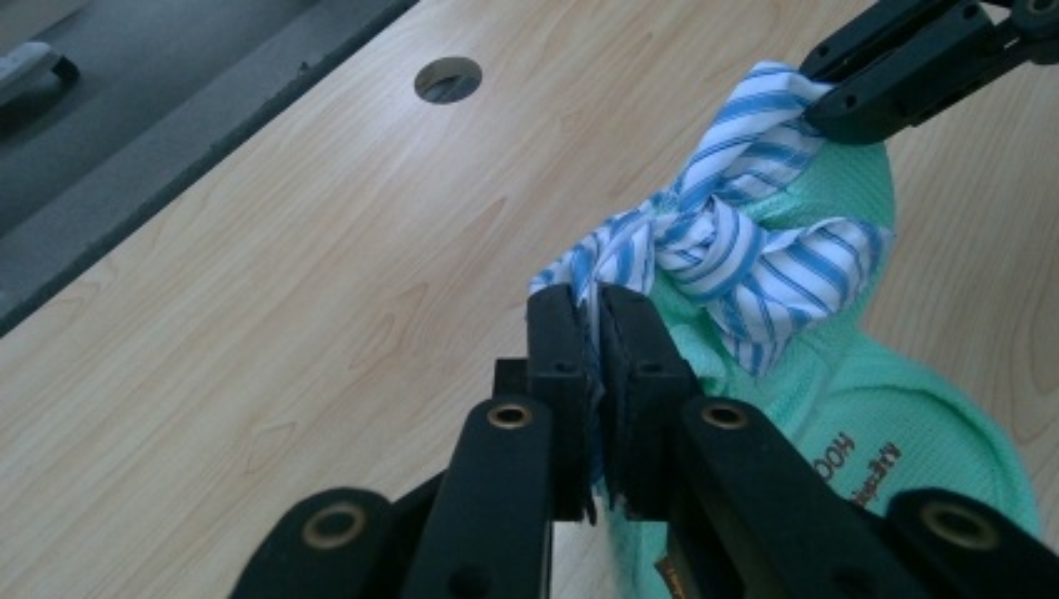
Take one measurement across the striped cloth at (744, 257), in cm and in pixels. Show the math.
Actual size ≈ 4.5 cm
Opposite edges: (673, 183), (810, 325)
Size in pixels = √((810 - 673)² + (325 - 183)²) = 197 px
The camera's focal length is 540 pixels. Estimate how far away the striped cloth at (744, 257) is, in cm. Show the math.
Depth = focal length · actual size / size in pixels = 540 · 4.5 / 197 = 12.3 cm
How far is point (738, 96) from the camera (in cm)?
12.5
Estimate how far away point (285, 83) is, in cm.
125.7
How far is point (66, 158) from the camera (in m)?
1.22
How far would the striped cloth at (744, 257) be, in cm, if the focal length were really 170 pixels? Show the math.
Depth = focal length · actual size / size in pixels = 170 · 4.5 / 197 = 3.9 cm
